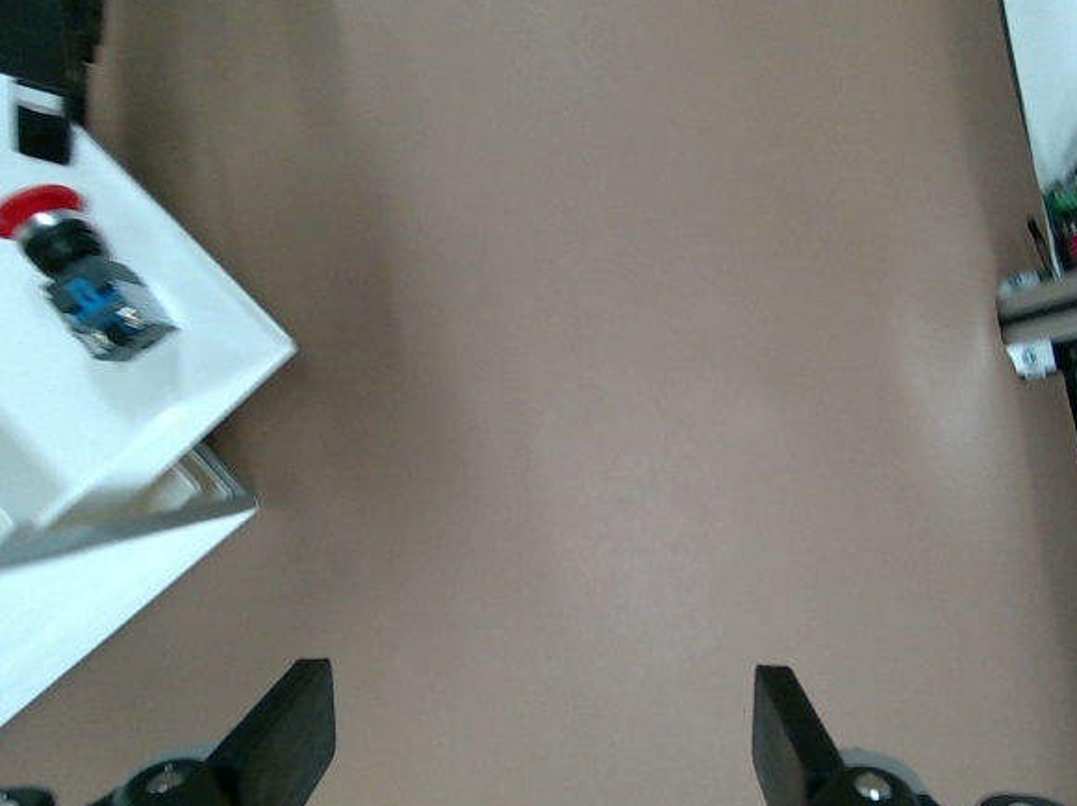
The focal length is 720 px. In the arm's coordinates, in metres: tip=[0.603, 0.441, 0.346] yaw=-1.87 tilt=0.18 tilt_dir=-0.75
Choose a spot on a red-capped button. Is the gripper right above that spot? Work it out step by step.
Red-capped button: pixel (47, 197)
Going straight down, the gripper lands at: (540, 526)
Gap right in the picture ≈ -0.231 m
Gap up in the picture ≈ 0.173 m
Picture right, in the arm's axes = (cos(yaw), sin(yaw)) = (cos(-1.87), sin(-1.87)) = (-0.295, -0.956)
Picture up, in the arm's axes = (-sin(yaw), cos(yaw)) = (0.956, -0.295)
Move = gap right × picture right + gap up × picture up = -0.231 × (-0.295, -0.956) + 0.173 × (0.956, -0.295) = (0.234, 0.170) m
Goal = tip + move = (0.603, 0.441) + (0.234, 0.170) = (0.837, 0.611) m
Distance to move = √(0.234² + 0.170²) = 0.289 m
Lined up (within 0.02 m)? 0.289 ≥ 0.02, so no
